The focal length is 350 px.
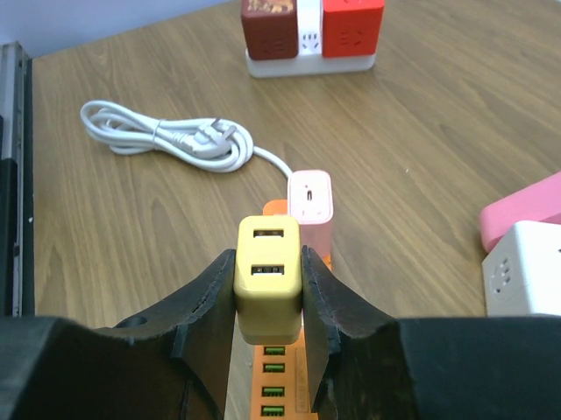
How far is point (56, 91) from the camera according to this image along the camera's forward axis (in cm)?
44.2

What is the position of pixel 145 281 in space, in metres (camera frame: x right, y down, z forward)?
(-0.107, 0.053, 0.268)

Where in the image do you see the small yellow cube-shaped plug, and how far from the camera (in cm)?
[267, 293], 12.5 cm

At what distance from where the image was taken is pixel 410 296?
24.4 centimetres

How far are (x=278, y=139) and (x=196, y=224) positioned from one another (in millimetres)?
122

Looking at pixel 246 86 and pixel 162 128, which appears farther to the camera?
pixel 246 86

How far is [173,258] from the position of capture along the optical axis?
278 millimetres

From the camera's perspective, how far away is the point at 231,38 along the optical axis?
1.585 feet

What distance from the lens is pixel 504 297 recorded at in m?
0.207

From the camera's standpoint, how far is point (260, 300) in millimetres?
126

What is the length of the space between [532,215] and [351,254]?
12.0 cm

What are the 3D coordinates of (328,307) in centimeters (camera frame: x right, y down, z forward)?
(1.1, 2.3, 8.4)

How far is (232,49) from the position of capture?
46.5cm

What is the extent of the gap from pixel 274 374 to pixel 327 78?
1.091ft

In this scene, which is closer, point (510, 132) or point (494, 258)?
point (494, 258)

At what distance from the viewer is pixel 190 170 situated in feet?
1.100

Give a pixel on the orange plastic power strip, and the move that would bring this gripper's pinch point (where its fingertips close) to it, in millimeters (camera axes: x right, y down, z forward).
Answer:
(280, 389), offset (4, 78, 39)

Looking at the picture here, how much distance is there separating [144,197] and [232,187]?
83 mm

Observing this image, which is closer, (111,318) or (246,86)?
(111,318)
